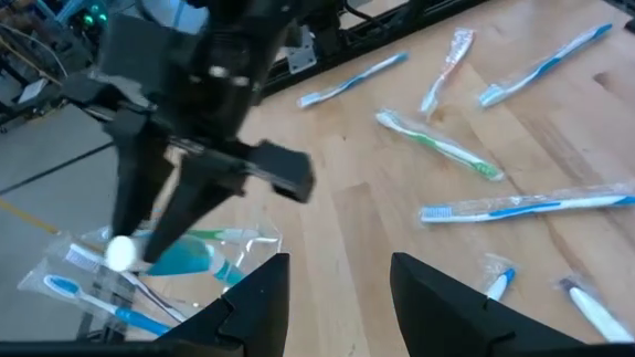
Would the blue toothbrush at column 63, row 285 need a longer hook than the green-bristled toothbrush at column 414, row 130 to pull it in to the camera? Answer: No.
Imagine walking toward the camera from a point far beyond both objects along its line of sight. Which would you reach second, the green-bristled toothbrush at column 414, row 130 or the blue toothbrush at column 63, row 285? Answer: The blue toothbrush.
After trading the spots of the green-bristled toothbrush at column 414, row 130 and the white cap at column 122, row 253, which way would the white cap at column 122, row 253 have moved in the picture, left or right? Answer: Right.
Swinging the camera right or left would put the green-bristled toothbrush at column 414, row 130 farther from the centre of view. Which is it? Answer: Left.
